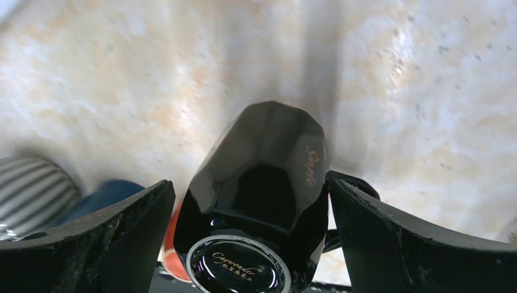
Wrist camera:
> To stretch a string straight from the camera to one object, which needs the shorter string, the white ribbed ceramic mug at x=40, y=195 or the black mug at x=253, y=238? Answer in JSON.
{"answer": "the black mug"}
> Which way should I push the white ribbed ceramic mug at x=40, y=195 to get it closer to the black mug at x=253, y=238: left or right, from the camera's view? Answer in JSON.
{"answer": "right"}
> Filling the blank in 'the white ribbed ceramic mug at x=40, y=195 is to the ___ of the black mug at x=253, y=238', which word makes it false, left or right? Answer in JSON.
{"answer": "right"}
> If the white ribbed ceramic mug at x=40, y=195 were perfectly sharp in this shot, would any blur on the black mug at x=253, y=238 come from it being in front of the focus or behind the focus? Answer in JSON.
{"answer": "in front of the focus"}
